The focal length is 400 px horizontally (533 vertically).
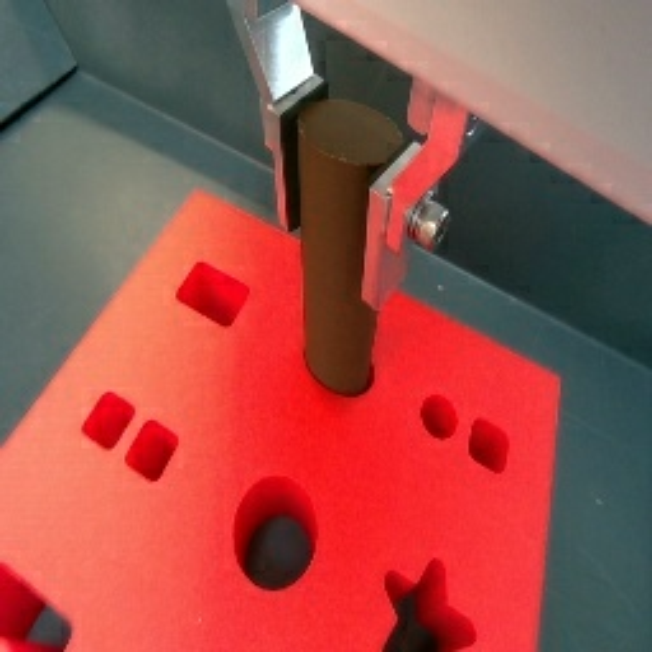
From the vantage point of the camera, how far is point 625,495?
228 mm

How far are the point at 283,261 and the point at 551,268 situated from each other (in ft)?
0.597

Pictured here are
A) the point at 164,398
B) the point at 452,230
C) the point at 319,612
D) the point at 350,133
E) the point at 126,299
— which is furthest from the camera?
the point at 452,230

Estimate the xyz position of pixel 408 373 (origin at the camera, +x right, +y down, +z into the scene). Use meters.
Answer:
(0.045, 0.018, 0.200)

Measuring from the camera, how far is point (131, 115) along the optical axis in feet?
1.170

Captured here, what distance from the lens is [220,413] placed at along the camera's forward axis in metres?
0.185

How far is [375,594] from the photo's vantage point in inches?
6.14

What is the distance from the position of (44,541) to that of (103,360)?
0.209ft

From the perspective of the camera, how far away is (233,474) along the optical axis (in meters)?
0.174

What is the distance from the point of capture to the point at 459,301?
0.930ft

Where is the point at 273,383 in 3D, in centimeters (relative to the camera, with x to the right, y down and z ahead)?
(-2.2, 2.1, 19.4)

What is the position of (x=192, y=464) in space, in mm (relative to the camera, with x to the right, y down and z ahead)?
(-56, 46, 174)

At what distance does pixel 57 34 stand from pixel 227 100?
19.6cm

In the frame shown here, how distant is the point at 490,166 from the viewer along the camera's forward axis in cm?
25.6

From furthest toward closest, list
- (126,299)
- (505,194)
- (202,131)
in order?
(202,131) > (505,194) > (126,299)

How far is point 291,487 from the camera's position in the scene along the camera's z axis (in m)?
0.179

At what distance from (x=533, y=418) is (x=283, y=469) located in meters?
0.122

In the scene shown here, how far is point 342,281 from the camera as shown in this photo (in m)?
0.151

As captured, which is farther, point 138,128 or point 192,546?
point 138,128

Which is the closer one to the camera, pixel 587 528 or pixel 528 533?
pixel 528 533

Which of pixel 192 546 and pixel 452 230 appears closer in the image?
pixel 192 546

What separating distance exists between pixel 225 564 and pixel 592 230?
25.5cm

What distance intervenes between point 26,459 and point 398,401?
0.168 m
